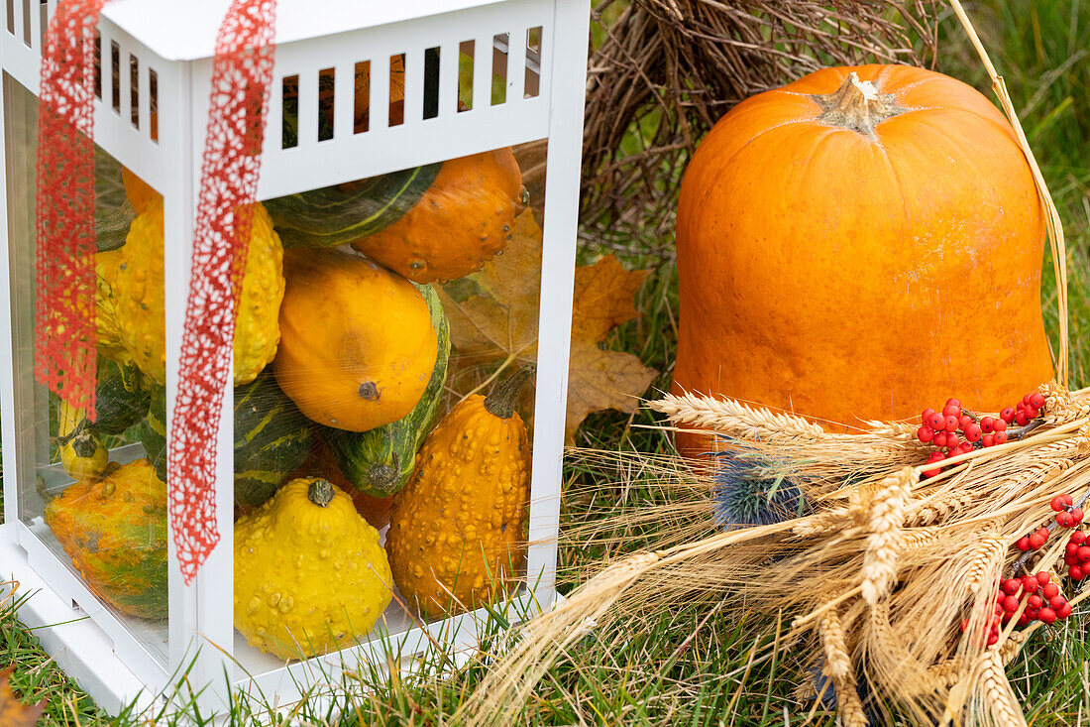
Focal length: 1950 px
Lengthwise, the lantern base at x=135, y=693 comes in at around 31 centimetres.
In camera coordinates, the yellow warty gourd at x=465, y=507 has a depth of 109 centimetres.
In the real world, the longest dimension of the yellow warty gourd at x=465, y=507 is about 14 centimetres.
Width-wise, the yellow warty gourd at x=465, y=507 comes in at 7 centimetres.
